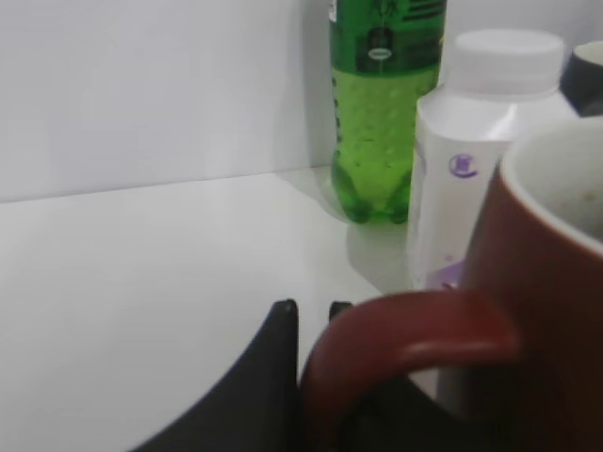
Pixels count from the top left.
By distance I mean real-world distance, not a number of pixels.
- Based on this photo, what's the distance between the spot at (169, 372) and the spot at (241, 314)?
- approximately 1.7 in
- The spot at (132, 207) or the spot at (123, 341), which one's closer?
- the spot at (123, 341)
- How far is the spot at (191, 85) away from the spot at (120, 131)?
- approximately 2.4 in
- What's the camera depth reading for the spot at (241, 314)?
- approximately 9.2 in
- How far from the camera would you say the spot at (169, 372) is?
- approximately 8.1 in
